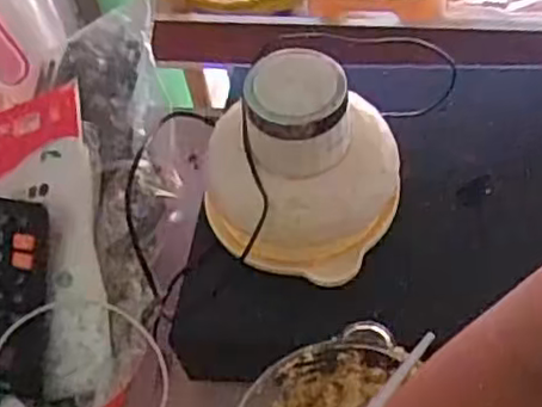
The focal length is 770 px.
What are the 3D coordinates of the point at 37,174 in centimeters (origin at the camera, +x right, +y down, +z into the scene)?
(-20.0, -2.6, 69.3)

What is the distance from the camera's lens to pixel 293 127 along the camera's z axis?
0.618 m

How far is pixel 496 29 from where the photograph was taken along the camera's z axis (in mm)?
869

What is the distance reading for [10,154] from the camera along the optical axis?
709 mm

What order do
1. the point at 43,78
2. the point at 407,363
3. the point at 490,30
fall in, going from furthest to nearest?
the point at 490,30
the point at 43,78
the point at 407,363

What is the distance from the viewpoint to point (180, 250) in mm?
715

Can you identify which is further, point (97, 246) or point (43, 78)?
point (43, 78)

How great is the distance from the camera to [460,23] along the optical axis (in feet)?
2.925

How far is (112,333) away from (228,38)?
17.63 inches

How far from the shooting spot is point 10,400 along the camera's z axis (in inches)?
25.66

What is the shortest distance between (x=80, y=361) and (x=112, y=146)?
0.620 feet

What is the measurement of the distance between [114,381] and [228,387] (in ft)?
0.449

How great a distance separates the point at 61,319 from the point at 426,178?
0.377m

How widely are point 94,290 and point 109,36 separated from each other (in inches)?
9.97

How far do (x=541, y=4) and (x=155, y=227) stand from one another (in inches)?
20.84

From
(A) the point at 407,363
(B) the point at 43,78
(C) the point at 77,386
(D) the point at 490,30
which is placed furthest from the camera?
(D) the point at 490,30

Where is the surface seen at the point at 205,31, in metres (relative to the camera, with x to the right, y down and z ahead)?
(-0.081, -0.216, 0.965)

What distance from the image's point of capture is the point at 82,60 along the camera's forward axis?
28.81 inches

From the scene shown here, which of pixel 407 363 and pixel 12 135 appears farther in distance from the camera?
pixel 12 135

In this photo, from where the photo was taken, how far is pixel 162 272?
0.712 m

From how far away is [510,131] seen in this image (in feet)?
2.601

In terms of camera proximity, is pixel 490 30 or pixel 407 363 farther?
pixel 490 30

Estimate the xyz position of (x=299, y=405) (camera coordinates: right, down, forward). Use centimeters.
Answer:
(2.5, 16.8, 65.8)
